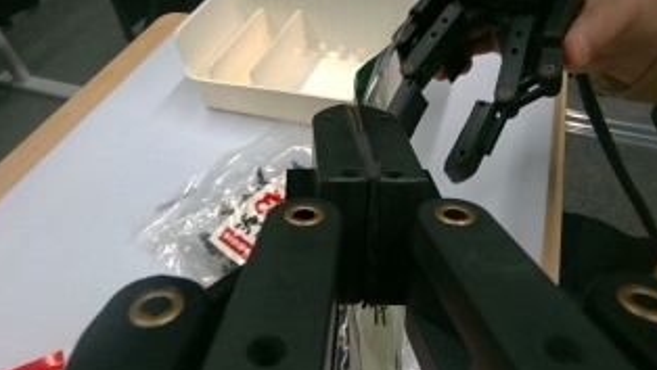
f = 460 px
The camera is separated from the point at [107, 253] by 0.401 m.
The distance from the camera to the point at [195, 226] is 0.395 m.
Measured from the camera, the point at [151, 174] is 0.460 m away.
As the crow flies, the point at [107, 253] to the point at [151, 174] is 0.094 m.
The actual distance between the point at [164, 109] and the point at [252, 166] is close to 0.163 m.
Straight-line distance, the point at [195, 226] to the point at [618, 258]: 0.408 m.
